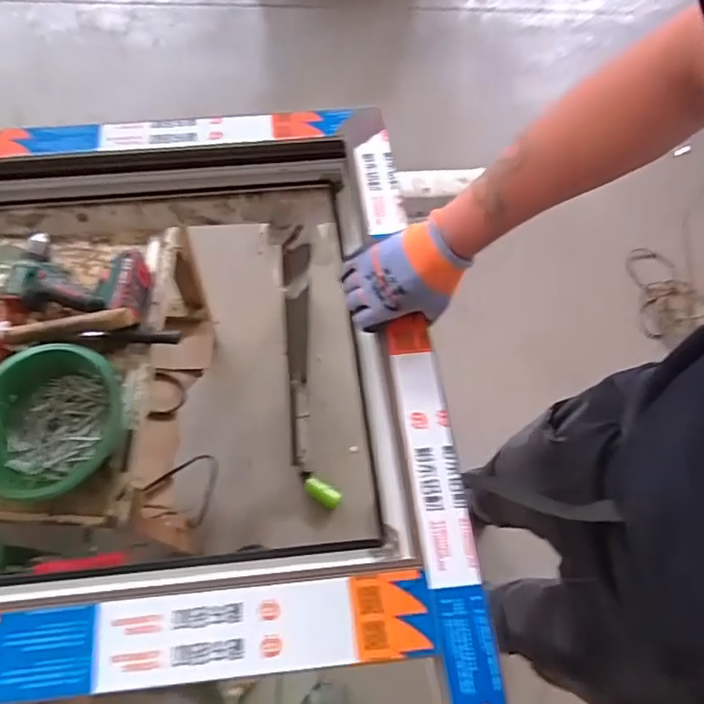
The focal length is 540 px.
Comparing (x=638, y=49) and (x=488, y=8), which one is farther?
(x=488, y=8)

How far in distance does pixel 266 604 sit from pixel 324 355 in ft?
3.255

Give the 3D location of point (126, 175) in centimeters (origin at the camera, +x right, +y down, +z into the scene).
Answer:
(-30.9, -24.0, 69.6)

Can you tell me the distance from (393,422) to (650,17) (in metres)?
2.516

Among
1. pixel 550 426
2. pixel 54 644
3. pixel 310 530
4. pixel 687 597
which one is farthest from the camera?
pixel 310 530

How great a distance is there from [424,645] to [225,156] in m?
0.598

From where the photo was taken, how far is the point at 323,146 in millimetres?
702

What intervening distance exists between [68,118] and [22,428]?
210.2 centimetres

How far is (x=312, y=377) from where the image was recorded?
1454 millimetres

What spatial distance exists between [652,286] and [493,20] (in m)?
1.283

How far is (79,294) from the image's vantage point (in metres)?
0.855

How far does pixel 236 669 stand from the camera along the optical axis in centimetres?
45.9

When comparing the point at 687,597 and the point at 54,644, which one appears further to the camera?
the point at 54,644

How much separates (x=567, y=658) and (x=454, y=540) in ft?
0.572

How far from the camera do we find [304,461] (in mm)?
1400

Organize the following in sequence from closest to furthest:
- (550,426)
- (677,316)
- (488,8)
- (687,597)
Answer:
(687,597) < (550,426) < (677,316) < (488,8)

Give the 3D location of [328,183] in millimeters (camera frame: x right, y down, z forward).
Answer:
(-37, -236, 742)

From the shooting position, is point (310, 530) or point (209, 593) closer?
point (209, 593)

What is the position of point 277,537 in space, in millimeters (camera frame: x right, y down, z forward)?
(-189, 446, 1325)

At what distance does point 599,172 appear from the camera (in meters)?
0.475

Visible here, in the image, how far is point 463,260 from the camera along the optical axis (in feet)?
1.817

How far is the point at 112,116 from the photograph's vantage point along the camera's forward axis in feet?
7.784

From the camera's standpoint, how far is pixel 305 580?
492mm
